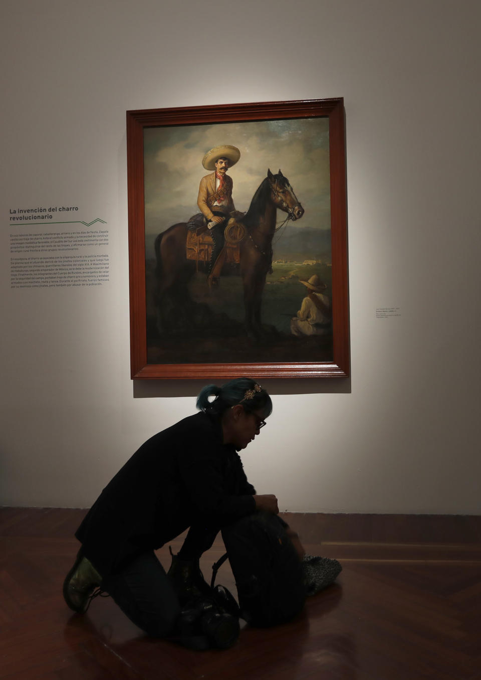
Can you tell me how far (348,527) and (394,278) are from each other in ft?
6.76

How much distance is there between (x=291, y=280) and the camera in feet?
17.5

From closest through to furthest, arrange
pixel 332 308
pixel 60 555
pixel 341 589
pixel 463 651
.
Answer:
pixel 463 651 < pixel 341 589 < pixel 60 555 < pixel 332 308

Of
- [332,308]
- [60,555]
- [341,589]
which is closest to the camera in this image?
[341,589]

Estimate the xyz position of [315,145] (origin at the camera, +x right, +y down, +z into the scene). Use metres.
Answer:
(0.63, -1.64, 5.30)

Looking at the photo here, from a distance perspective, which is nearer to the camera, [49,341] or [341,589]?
[341,589]

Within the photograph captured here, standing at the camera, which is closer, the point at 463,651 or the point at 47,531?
the point at 463,651

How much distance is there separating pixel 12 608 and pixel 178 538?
143 cm

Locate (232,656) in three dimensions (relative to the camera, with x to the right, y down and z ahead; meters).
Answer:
(-0.04, 1.52, 3.01)

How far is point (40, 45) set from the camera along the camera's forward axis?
5.66 meters

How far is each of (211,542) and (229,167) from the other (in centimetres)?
320

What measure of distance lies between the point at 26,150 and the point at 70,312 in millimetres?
1527

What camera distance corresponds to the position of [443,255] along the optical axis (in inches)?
204

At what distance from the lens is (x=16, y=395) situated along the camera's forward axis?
5773mm

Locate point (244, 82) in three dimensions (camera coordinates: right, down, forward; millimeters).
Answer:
(37, -2211, 5406)

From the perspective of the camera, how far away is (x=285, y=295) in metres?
5.34

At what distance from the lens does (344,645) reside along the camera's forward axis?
308 centimetres

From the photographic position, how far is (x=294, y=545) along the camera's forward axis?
3.48 meters

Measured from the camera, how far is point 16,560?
436cm

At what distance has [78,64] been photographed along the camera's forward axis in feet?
18.4

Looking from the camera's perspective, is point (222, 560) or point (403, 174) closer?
point (222, 560)

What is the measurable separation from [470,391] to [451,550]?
140 centimetres

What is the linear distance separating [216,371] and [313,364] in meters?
0.83
